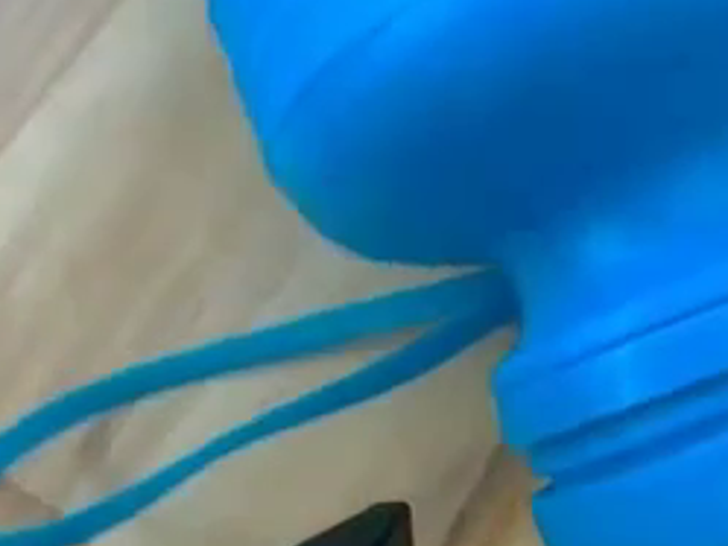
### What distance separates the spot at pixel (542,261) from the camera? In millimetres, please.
~92 mm.

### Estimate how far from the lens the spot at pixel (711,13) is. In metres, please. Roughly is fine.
~0.08 m.

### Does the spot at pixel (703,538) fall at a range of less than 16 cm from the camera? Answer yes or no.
Yes.

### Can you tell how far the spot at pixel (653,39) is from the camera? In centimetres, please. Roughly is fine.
~8 cm.

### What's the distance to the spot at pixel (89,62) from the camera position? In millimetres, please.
~153 mm.

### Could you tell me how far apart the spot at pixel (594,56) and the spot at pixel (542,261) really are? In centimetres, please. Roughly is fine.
~2 cm.

